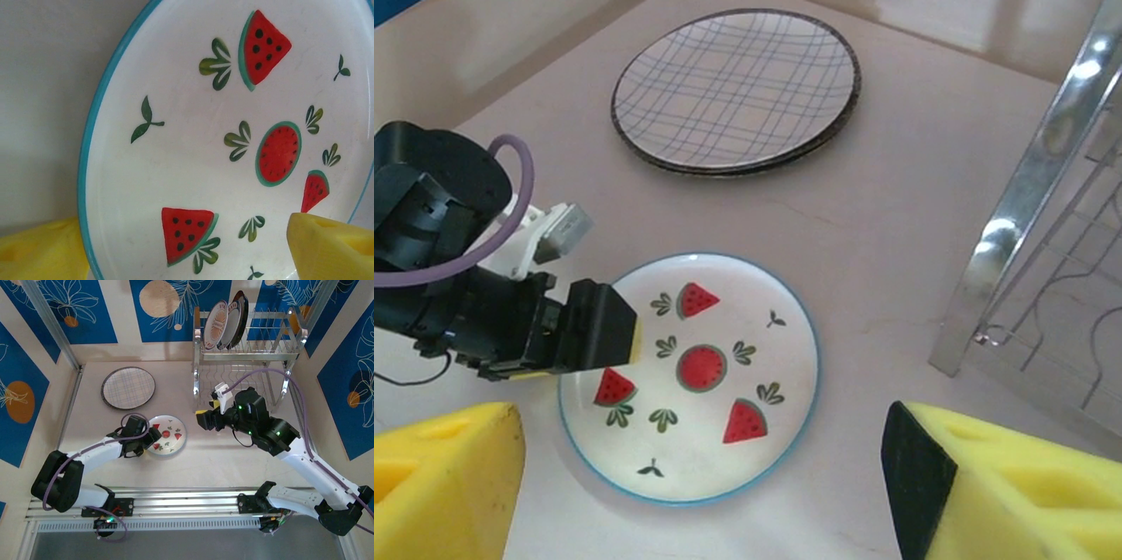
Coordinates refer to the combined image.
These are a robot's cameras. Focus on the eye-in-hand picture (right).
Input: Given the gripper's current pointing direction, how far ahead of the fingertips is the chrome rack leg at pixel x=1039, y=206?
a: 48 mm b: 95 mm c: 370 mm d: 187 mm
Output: d
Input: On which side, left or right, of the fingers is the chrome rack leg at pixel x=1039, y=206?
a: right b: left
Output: a
